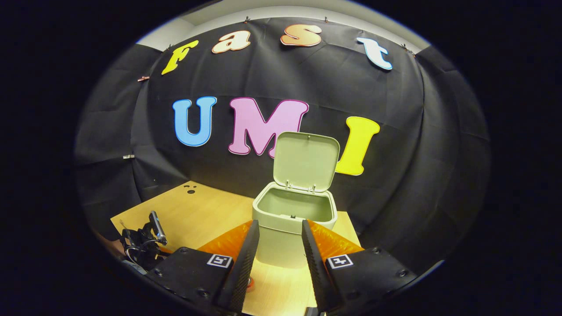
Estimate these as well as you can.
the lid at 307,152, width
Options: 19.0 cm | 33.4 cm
19.0 cm
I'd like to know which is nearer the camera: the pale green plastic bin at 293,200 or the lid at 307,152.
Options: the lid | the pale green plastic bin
the lid
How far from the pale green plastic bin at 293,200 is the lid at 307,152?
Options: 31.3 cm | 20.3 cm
20.3 cm
